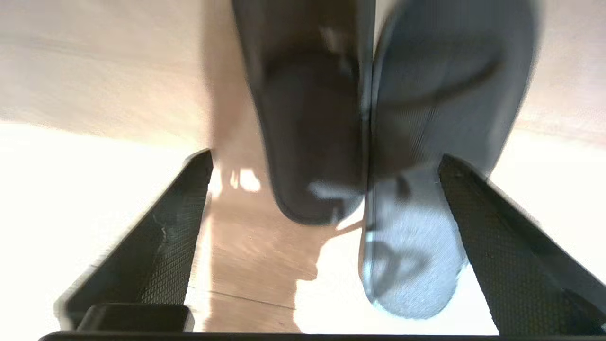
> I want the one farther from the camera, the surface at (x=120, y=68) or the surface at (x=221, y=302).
The surface at (x=221, y=302).
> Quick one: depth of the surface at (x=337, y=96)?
0.219 m.
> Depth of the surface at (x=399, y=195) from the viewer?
0.229 m.
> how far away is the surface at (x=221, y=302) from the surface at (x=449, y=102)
0.254 m.
